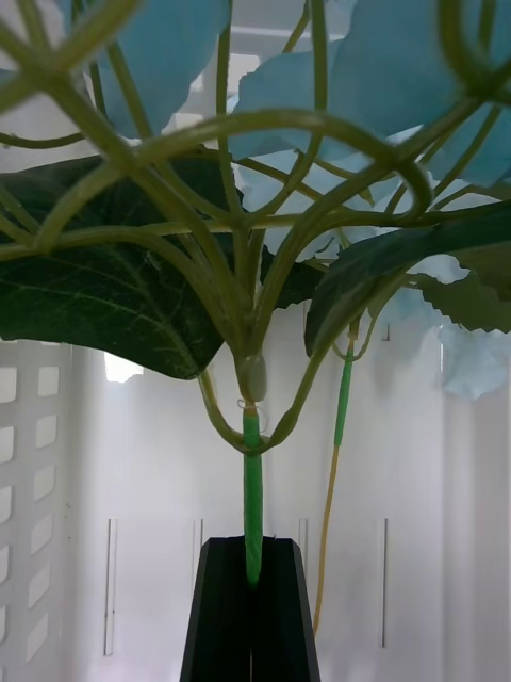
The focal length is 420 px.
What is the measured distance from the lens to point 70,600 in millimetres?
225

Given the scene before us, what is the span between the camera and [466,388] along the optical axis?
23.4 cm

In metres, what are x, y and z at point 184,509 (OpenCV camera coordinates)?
(-0.038, 0.095, 0.233)

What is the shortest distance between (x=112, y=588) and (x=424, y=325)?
234 mm

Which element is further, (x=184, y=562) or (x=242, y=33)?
(x=184, y=562)

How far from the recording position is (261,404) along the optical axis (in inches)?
9.41

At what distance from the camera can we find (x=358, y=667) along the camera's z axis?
235 millimetres

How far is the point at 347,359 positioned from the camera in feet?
0.799

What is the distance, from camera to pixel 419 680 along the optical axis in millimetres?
238

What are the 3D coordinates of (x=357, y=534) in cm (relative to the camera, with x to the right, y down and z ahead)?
(6.0, 11.2, 24.0)

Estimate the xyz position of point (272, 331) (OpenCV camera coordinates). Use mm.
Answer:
(11, -5, 242)

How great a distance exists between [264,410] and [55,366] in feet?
0.376

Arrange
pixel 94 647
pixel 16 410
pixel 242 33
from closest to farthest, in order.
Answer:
pixel 242 33, pixel 16 410, pixel 94 647

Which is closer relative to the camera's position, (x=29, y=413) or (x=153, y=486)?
(x=29, y=413)

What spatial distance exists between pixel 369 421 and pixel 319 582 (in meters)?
0.096

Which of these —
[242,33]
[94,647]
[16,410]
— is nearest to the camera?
[242,33]

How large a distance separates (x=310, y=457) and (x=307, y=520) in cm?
3.6

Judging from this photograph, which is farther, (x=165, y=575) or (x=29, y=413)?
(x=165, y=575)

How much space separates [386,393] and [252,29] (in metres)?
0.192

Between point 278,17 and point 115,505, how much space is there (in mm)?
243

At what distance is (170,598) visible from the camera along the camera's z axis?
0.230 metres

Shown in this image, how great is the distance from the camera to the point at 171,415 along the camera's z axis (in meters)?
0.235

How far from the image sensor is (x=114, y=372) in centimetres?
23.4
